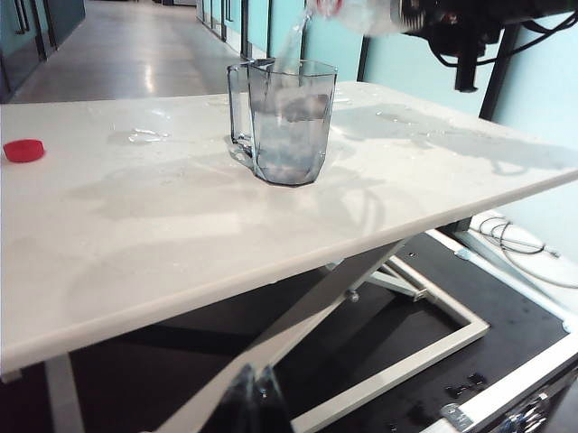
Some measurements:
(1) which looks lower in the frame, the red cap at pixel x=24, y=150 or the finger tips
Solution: the finger tips
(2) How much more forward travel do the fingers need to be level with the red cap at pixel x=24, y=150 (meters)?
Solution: 0.302 meters
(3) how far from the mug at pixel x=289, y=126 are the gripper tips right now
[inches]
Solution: 11.3 inches
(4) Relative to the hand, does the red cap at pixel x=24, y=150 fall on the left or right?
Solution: left
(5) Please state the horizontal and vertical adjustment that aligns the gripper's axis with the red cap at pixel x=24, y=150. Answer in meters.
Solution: left by 0.249 meters, then down by 0.053 meters
